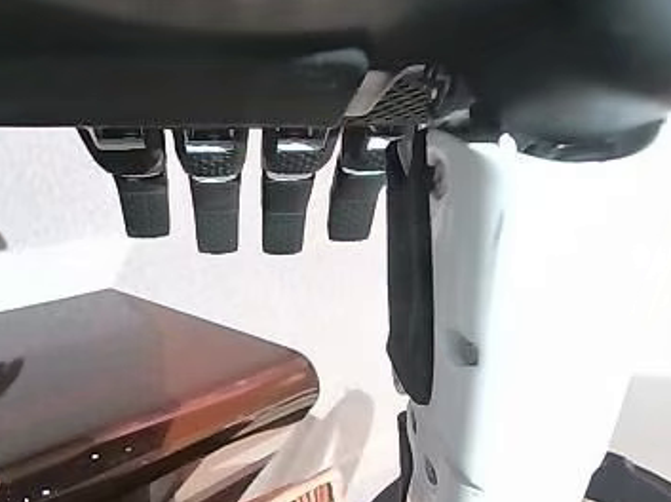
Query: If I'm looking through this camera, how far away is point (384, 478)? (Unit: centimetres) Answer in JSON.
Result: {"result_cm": 110.2}
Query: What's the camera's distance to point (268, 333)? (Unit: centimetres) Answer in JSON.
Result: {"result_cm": 91.7}
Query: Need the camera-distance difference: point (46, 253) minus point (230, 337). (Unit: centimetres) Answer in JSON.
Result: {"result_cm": 12.9}
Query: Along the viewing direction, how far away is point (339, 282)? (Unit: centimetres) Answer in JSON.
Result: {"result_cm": 103.1}
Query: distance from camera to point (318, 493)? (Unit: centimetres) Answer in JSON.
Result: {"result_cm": 45.2}
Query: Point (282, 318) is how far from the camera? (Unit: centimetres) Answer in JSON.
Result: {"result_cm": 93.7}
